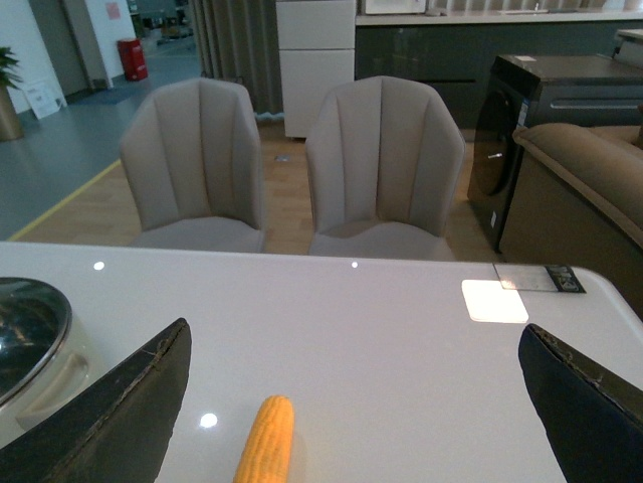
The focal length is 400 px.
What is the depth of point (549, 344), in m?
0.089
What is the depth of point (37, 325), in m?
0.455
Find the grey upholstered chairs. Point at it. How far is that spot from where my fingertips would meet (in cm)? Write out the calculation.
Where the fingertips would meet: pixel (353, 336), depth ≈ 10.0 cm
Grey upholstered chairs: pixel (196, 151), depth ≈ 131.4 cm
Ahead = object depth − fingertip depth = 131.4 − 10.0 = 121.4 cm
Right of the fingertips ≈ -42.1 cm
Down from the fingertips ≈ -33.5 cm
Distance = √(ahead² + right² + down²) = √(121.4² + (-42.1)² + (-33.5)²) = 132.8 cm
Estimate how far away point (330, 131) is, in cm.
117.1
